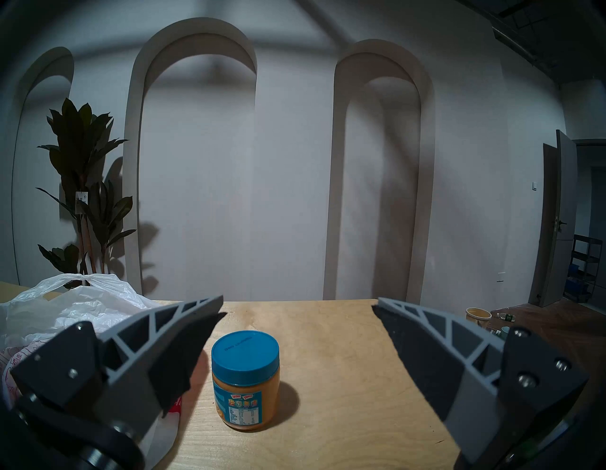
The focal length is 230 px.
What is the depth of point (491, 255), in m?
1.809
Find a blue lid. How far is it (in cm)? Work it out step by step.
Pixel: (245, 358)
Opposite edges: (211, 359), (279, 357)
Span in pixels = sqrt((279 - 211)^2 + (359 - 357)^2) = 68 px
True span: about 7.0 cm
Distance = focal length * true span / span in pixels = 230 * 7.0 / 68 = 23.7 cm
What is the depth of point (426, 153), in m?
1.693
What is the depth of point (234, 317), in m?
0.479
